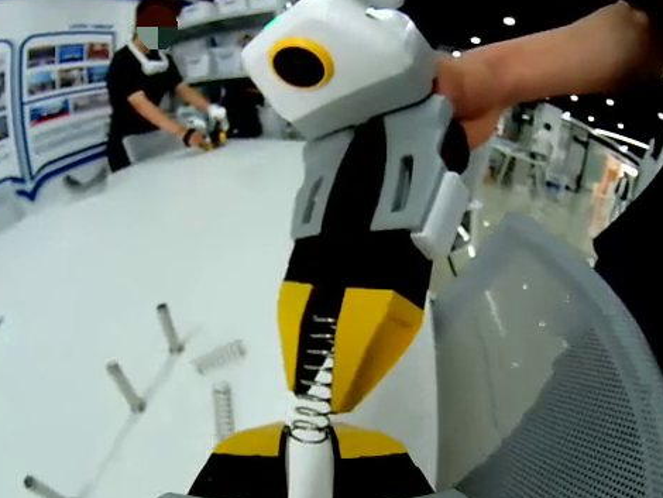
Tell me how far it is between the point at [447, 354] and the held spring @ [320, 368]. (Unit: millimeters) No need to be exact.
239 millimeters.
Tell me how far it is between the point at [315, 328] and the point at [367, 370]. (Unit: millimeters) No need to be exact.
29 millimeters.
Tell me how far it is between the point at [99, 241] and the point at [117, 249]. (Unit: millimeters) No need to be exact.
76 millimeters.
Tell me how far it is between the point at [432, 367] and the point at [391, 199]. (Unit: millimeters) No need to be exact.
227 millimeters.
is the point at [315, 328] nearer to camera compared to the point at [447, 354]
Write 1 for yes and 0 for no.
1
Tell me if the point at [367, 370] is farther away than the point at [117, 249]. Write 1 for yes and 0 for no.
0
